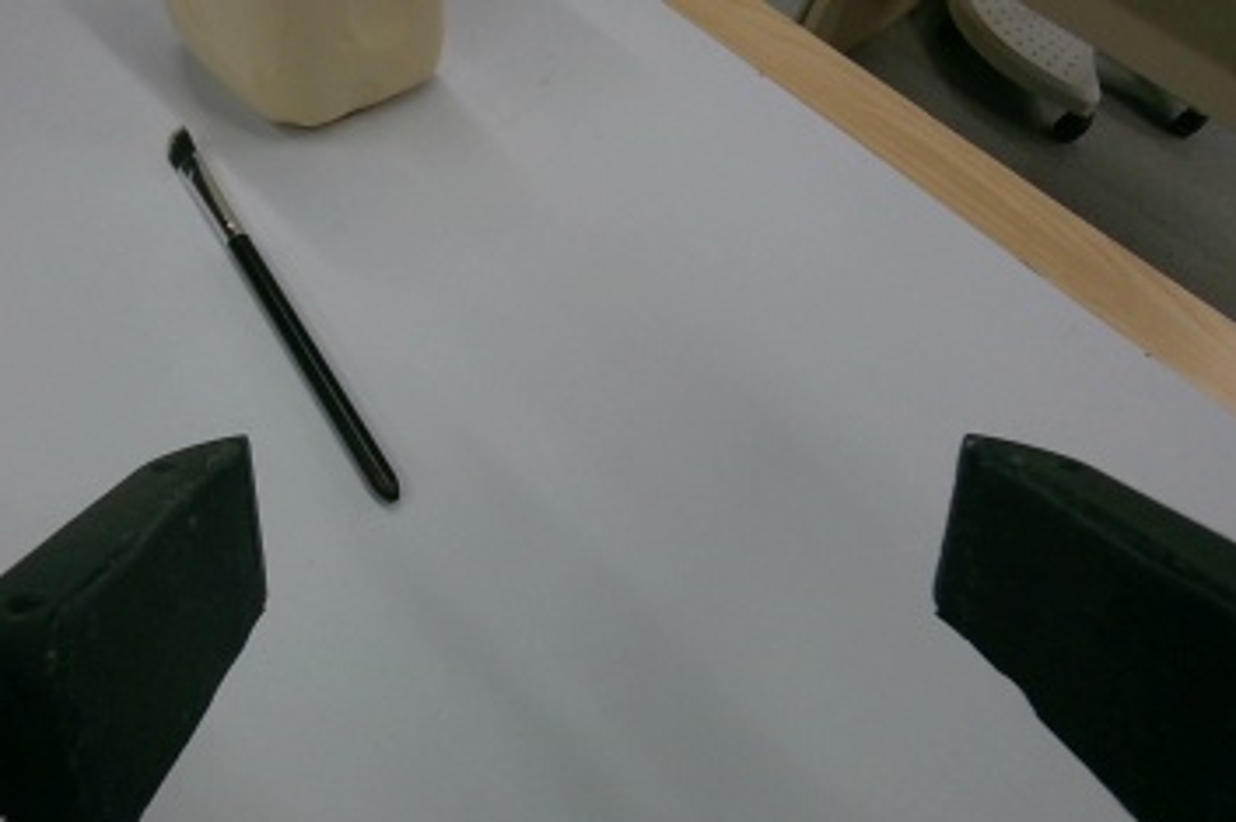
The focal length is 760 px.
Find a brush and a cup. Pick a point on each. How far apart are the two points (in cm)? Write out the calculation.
Brush: at (285, 323), depth ≈ 22.6 cm
Cup: at (309, 54), depth ≈ 24.7 cm
Offset in the image plane ≈ 9.1 cm
Depth offset = 24.7 - 22.6 = 2.1 cm
Distance = sqrt(offset in the image plane^2 + depth offset^2) = sqrt(9.1^2 + 2.1^2) = 9.3 cm
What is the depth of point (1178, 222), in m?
1.477
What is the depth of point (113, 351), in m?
0.215
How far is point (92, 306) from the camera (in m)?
0.222
